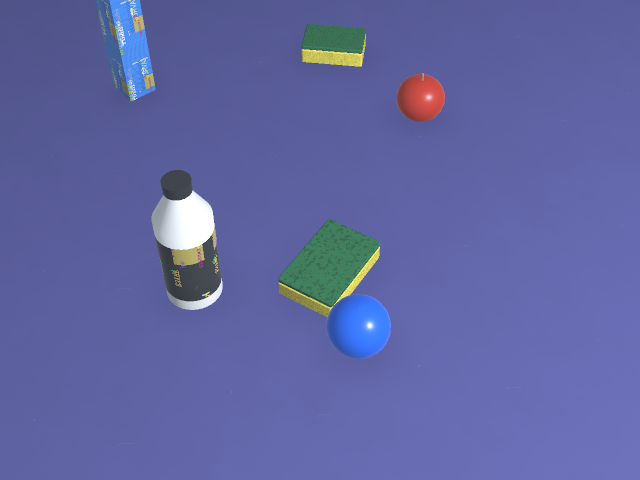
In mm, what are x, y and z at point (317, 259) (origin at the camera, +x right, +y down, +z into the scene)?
(-3, 22, 964)

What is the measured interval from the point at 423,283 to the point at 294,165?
245mm

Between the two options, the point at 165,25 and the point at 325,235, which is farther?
the point at 165,25

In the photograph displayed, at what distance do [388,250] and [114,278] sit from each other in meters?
0.315

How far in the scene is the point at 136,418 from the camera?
2.823 ft

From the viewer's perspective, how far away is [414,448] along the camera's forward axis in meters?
0.837

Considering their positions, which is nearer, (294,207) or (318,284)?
(318,284)

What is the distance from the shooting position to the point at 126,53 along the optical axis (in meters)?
1.139

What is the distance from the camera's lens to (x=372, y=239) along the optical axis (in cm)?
98.4

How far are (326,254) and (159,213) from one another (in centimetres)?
20.1

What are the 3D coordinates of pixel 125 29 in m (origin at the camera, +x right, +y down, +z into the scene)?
(-0.250, -0.271, 1.116)

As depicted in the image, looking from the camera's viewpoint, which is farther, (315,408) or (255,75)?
(255,75)

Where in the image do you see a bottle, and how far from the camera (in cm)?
(186,243), 87.1 cm

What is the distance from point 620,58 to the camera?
4.122ft

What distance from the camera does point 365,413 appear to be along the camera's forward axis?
0.863 m

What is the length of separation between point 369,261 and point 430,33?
479mm

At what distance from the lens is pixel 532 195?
3.506ft

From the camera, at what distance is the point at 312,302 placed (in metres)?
0.938
